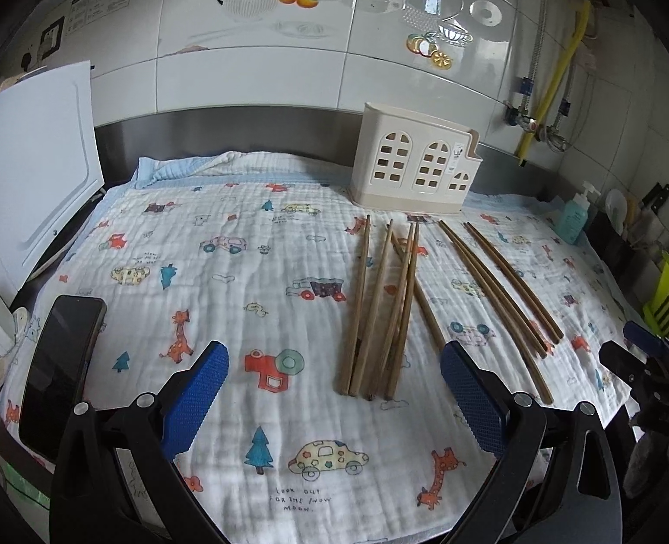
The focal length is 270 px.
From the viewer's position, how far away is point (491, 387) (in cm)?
7.2

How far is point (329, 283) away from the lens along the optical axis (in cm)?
25.1

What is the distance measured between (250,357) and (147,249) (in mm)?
181

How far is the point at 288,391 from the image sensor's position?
0.17 meters

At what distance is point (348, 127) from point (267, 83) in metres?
0.16

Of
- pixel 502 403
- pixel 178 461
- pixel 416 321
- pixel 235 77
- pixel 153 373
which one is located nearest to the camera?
pixel 502 403

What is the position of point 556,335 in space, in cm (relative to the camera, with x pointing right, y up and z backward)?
(26.7, -7.8, -23.1)

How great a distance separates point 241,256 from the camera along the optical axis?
0.26 metres

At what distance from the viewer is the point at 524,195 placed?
54.8 cm

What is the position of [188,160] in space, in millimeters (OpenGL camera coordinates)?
(-247, 188, -373)

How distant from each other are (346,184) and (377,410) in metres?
0.34

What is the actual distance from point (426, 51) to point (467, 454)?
562 mm

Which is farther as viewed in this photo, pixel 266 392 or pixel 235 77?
pixel 235 77

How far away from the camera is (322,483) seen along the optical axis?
0.408 ft

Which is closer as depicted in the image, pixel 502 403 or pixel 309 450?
pixel 502 403

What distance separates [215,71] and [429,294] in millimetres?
463

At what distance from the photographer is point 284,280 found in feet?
0.81

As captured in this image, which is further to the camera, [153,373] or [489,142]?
[489,142]

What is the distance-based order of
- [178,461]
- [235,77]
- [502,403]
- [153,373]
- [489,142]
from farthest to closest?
[489,142] → [235,77] → [153,373] → [178,461] → [502,403]

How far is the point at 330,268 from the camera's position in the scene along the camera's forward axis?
267mm

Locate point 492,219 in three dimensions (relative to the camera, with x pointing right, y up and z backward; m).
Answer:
(0.295, 0.097, -0.428)

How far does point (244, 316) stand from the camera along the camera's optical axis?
0.21 m

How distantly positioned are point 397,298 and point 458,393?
15.0cm
